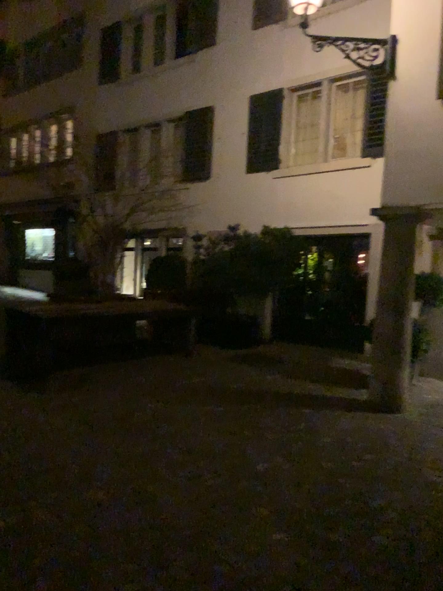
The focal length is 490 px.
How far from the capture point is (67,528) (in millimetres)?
2635

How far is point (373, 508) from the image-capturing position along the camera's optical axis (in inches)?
124

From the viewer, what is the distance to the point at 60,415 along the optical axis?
4.42m

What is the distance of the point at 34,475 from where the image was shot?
10.5ft

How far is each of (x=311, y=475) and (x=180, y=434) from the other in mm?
1219

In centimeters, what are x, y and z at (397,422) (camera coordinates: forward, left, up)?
(498, -180, -136)

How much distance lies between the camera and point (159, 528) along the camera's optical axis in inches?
107

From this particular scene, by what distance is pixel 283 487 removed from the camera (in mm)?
3381

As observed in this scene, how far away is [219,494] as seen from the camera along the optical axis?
3.22 metres

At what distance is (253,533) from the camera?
109 inches

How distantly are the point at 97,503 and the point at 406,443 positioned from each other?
110 inches

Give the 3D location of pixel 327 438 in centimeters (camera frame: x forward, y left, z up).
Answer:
(436, -96, -134)

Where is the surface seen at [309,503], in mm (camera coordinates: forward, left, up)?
(3164, -575, -1391)

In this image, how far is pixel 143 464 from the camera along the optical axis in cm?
358
